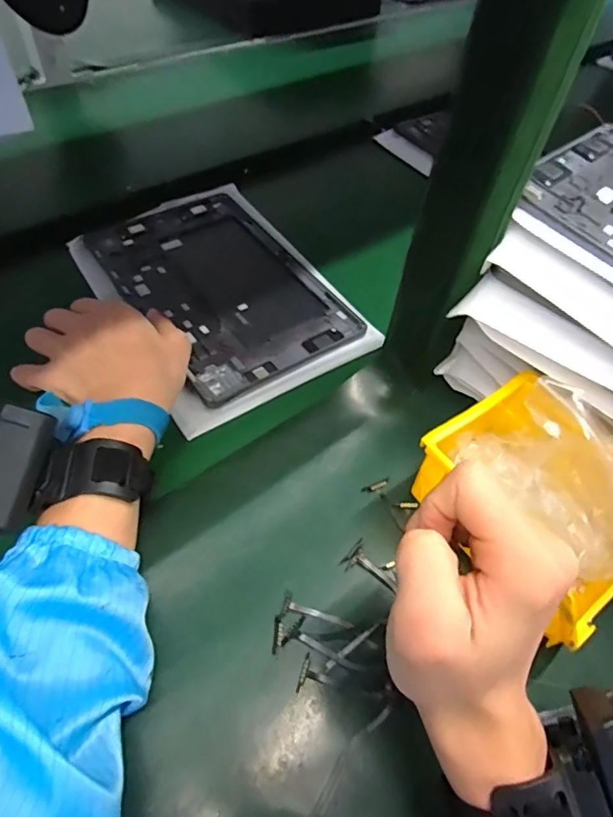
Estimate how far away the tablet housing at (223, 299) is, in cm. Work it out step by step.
Edge pixels: (81, 238), (364, 331)
True span ~ 28.5 cm
Apparent span = sqrt((364 - 81)**2 + (331 - 238)**2) = 298 px
Focal length ~ 510 px
Distance from the camera = focal length * true span / apparent span = 510 * 28.5 / 298 = 48.8 cm
